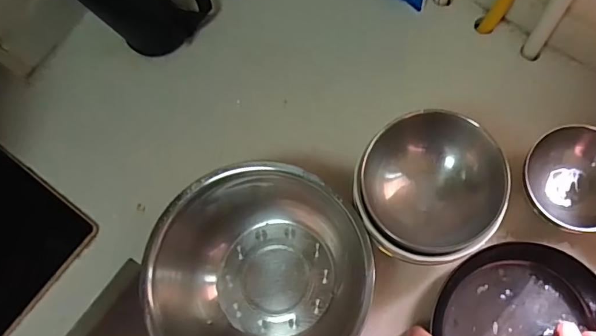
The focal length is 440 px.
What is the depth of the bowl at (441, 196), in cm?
43.5
